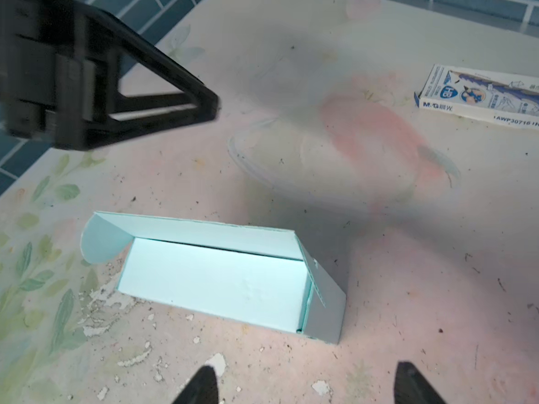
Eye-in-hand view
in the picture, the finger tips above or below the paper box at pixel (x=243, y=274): below
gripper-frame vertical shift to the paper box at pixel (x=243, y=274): down: 42 millimeters
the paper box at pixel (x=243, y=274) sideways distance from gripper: left: 35 millimeters
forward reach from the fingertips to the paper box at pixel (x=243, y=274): 100 millimeters
